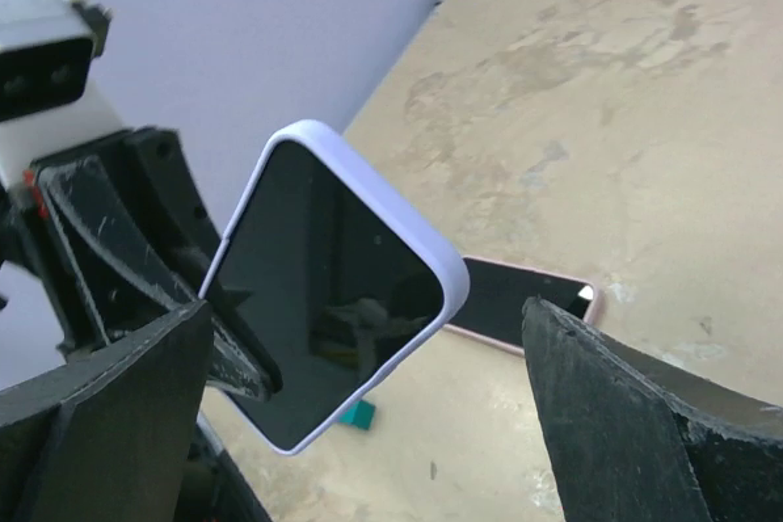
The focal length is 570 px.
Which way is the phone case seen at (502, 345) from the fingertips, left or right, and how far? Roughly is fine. 12 cm right.
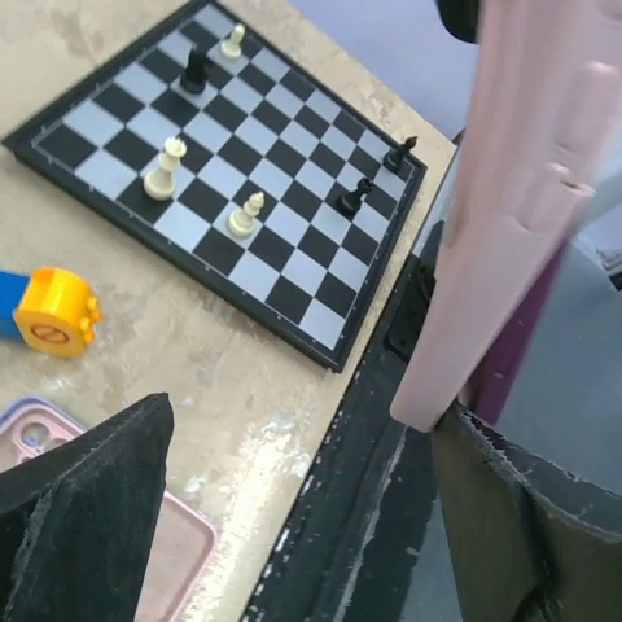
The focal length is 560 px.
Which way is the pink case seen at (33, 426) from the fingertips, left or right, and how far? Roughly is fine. 18 cm left.
